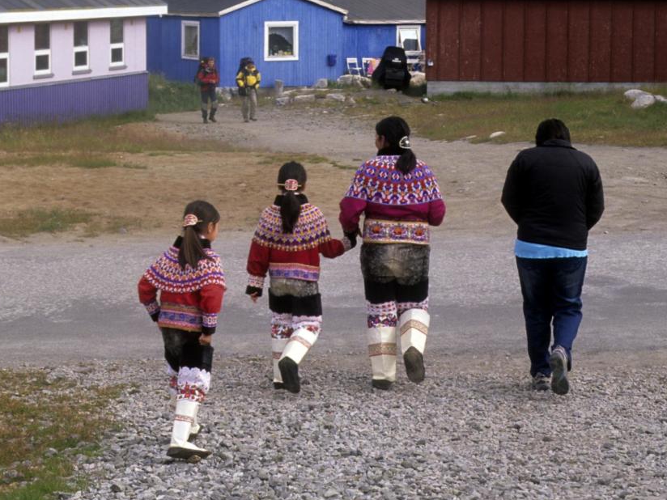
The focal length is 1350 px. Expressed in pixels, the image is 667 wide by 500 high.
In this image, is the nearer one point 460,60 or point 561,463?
point 561,463

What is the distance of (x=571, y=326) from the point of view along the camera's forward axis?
8.65 m

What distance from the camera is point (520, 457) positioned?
23.6 ft

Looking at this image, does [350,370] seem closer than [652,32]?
Yes

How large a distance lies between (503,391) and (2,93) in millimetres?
23205

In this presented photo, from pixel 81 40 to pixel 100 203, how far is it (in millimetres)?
16942

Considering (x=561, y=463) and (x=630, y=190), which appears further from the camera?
(x=630, y=190)

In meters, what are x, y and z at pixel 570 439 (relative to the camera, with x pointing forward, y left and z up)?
(7.56, -1.32, -1.06)

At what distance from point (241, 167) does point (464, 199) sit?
4059mm

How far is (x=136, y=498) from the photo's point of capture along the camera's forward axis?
6.44 m

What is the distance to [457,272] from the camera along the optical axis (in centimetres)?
1304

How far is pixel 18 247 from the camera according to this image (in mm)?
14669

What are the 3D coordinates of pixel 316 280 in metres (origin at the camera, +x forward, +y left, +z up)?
(8.67, 0.11, -0.20)

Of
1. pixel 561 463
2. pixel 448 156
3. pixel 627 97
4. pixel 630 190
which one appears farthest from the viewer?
pixel 627 97

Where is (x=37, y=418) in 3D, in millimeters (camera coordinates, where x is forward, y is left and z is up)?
(7940, 1758, -1003)

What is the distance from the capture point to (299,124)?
106ft

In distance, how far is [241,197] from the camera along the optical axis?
1800 centimetres

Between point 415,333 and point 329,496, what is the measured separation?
2.48 m

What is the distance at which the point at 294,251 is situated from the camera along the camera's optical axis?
28.4 feet

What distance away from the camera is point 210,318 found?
7.17 m

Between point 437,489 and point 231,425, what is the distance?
5.36ft

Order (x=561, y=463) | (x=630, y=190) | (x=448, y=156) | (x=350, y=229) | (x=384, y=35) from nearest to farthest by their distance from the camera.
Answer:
1. (x=561, y=463)
2. (x=350, y=229)
3. (x=630, y=190)
4. (x=448, y=156)
5. (x=384, y=35)

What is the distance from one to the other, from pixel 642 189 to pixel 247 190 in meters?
5.35
